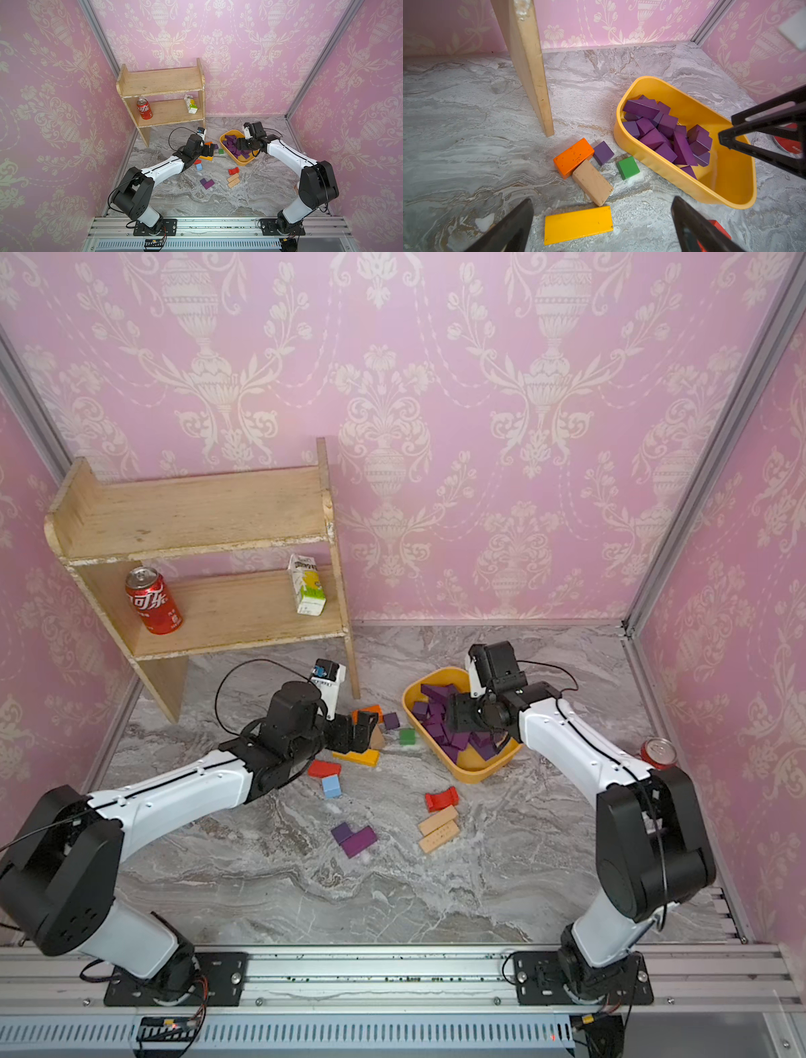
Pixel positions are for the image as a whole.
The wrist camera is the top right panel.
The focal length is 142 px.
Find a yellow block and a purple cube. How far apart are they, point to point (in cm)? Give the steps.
Yellow block: at (578, 224), depth ≈ 19.0 cm
Purple cube: at (603, 153), depth ≈ 24.8 cm
Difference in the image plane ≈ 8.5 cm
Depth difference = 24.8 - 19.0 = 5.8 cm
Distance = √(difference in the image plane² + depth difference²) = √(8.5² + 5.8²) = 10.3 cm
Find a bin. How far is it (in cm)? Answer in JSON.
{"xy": [730, 185], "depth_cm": 24.6}
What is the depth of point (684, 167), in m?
0.25
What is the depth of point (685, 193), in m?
0.26
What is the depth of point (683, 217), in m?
0.08
